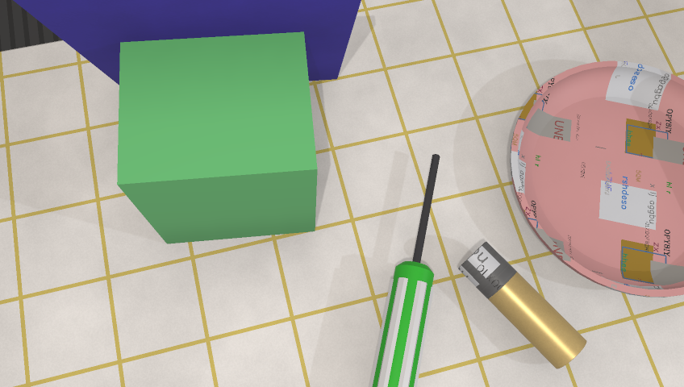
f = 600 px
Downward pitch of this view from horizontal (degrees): 70°
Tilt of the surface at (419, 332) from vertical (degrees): 38°
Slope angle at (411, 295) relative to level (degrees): 6°
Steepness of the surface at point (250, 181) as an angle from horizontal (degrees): 90°
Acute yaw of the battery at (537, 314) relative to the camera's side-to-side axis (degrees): 47°
